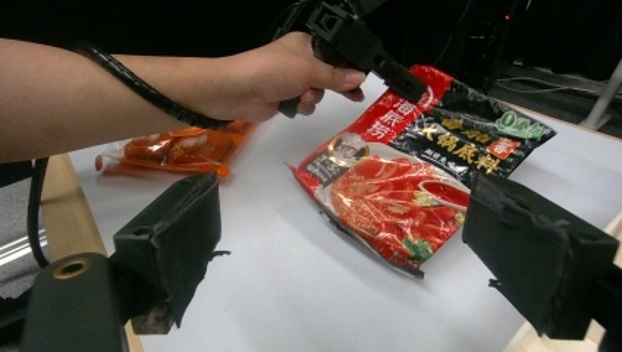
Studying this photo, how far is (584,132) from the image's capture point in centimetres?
37.9

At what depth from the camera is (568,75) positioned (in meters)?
1.81

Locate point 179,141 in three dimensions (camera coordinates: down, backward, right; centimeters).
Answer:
(-4.1, -38.1, -15.6)

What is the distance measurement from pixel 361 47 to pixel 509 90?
1.85 m

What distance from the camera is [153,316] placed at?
0.07m

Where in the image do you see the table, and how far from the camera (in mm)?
(280,294), 246 mm

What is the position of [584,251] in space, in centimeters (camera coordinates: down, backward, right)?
(1.5, -6.0, 5.2)

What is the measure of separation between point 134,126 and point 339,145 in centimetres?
18.9

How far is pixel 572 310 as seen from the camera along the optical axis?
0.07 m

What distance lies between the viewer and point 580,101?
5.299 feet

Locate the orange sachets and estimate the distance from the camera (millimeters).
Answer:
(176, 151), 369 millimeters

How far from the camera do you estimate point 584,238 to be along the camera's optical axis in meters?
0.06

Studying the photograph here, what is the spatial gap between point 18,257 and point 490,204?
58.22 inches

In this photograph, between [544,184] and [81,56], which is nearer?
[81,56]

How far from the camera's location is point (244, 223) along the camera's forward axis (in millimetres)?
304

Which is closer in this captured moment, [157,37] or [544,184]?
[544,184]

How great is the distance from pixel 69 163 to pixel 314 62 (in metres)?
0.35

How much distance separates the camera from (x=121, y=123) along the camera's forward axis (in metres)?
0.27

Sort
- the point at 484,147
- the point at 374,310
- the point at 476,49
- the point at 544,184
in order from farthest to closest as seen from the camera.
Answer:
1. the point at 476,49
2. the point at 544,184
3. the point at 484,147
4. the point at 374,310
